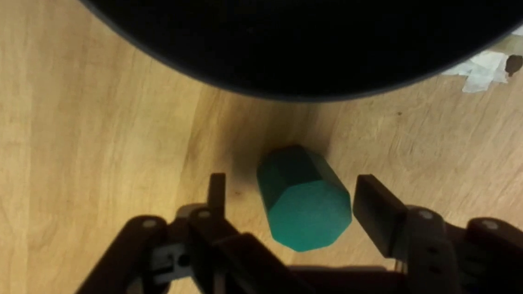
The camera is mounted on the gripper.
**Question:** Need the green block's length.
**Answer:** 0.051 m.

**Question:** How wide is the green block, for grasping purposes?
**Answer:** 0.036 m.

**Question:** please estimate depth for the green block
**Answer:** 0.146 m.

